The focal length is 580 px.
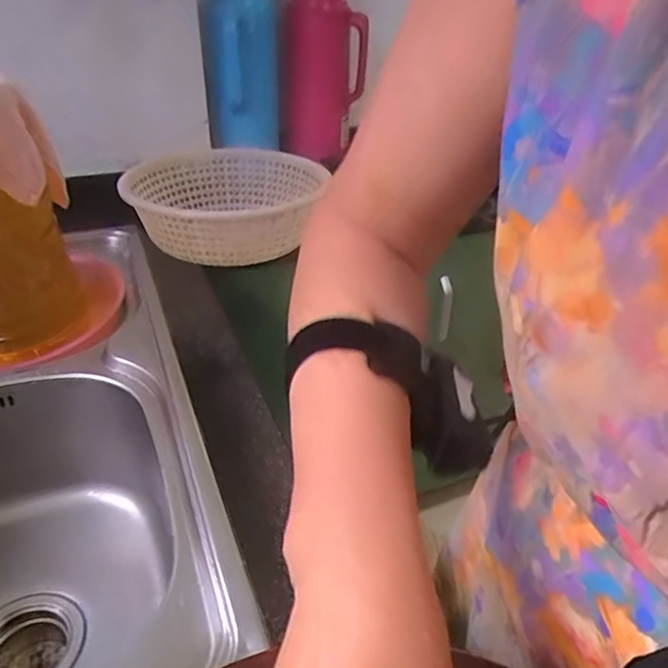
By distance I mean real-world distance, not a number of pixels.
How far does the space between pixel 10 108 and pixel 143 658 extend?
0.511 metres

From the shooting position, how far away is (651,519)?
0.701 feet

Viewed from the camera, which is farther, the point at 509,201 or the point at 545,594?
the point at 545,594

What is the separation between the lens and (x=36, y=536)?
2.126 feet

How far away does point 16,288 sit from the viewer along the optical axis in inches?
25.97

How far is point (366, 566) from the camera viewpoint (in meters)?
0.219

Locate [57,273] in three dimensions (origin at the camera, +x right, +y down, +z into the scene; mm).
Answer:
(-333, -72, 696)

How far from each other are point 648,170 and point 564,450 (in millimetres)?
117

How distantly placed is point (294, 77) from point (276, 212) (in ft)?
1.538

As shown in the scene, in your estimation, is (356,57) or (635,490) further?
(356,57)

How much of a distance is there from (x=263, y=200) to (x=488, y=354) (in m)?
0.572

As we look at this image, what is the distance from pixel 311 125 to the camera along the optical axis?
115.8cm

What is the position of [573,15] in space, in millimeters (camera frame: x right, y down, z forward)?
(79, -105, 191)

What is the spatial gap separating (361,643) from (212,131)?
88.7 centimetres

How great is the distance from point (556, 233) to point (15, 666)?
655mm

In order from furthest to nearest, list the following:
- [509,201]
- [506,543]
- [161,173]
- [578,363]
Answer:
[161,173] > [506,543] > [509,201] > [578,363]

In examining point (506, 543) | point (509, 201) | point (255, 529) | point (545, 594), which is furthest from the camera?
point (255, 529)

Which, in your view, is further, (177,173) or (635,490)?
(177,173)

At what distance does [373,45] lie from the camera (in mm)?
1062

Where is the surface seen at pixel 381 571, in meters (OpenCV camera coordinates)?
(0.018, 0.091, 0.219)

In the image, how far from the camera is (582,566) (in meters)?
0.302

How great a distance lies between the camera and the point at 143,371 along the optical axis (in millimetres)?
599

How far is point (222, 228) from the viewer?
71.5 centimetres
